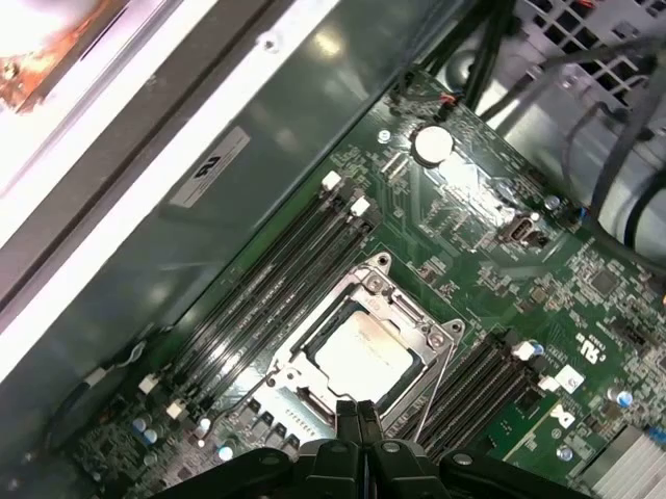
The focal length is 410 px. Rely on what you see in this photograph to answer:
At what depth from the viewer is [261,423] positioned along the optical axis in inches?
9.01

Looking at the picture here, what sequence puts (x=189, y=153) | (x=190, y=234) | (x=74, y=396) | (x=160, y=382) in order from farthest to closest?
1. (x=160, y=382)
2. (x=74, y=396)
3. (x=190, y=234)
4. (x=189, y=153)

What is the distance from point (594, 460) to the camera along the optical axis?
228 mm

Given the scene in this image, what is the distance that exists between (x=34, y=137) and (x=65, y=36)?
0.065 meters

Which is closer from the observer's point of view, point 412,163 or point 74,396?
point 74,396

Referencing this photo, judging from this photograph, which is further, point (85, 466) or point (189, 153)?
point (85, 466)

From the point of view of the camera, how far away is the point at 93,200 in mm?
85

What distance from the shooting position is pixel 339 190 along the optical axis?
21.5 cm

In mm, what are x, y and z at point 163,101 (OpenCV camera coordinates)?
(-35, -31, 83)

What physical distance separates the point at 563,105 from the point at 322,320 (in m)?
0.191

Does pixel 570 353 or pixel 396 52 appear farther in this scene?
pixel 570 353

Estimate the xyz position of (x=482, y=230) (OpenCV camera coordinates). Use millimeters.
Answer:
(84, -14, 231)

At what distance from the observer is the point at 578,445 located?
229mm

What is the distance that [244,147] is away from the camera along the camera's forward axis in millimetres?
132

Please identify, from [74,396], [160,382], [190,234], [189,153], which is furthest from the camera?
[160,382]

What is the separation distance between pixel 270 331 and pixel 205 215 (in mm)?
100

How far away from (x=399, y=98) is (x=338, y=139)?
4.1 cm

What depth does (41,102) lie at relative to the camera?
25.8cm

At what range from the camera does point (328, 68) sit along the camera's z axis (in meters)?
0.139

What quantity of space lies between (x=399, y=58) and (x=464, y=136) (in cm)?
5.7

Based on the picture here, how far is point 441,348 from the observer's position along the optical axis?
0.741ft

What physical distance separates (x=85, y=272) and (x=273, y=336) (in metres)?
0.154

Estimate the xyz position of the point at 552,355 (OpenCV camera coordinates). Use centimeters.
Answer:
(12.3, 5.7, 23.0)
